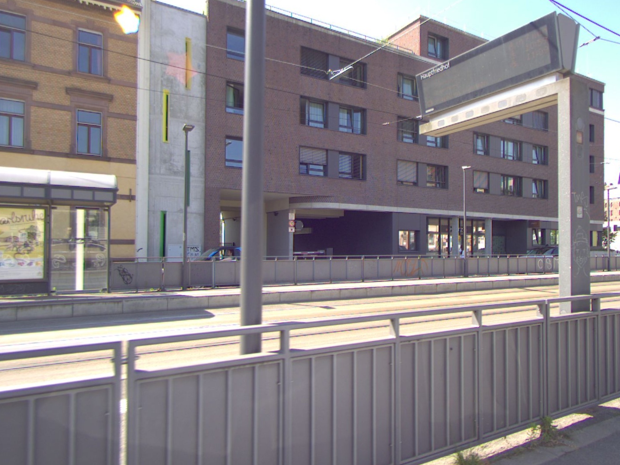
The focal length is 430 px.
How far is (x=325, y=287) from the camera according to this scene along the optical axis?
12705mm

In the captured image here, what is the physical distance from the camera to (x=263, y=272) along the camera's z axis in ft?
46.6

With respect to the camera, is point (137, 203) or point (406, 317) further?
point (137, 203)

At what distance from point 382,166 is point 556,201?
25.8 metres

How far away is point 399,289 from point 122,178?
1461cm

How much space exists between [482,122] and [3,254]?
446 inches

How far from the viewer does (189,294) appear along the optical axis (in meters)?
10.7

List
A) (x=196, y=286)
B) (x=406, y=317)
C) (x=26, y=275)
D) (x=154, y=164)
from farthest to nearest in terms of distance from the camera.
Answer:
1. (x=154, y=164)
2. (x=196, y=286)
3. (x=26, y=275)
4. (x=406, y=317)

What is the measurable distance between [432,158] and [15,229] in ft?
87.3

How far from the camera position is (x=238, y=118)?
2101 mm

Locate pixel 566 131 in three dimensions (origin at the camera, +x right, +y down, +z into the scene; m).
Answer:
(2.14, -0.81, 3.54)

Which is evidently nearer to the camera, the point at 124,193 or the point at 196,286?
the point at 196,286

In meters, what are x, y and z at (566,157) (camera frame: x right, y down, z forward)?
(2.12, -0.59, 3.53)

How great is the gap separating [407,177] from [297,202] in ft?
27.7

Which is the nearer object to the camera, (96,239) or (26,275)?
(26,275)

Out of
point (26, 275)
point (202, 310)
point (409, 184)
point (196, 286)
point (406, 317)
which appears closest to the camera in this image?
point (406, 317)

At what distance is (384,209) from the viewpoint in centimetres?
2980

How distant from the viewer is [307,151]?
26.3 metres

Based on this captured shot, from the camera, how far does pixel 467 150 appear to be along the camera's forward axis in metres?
33.2

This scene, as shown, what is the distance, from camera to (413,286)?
47.4 feet

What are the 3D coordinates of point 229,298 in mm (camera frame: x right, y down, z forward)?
(-2089, 1659, 11264)

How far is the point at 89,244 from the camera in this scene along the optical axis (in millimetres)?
20419

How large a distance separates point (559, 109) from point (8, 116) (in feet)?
72.9
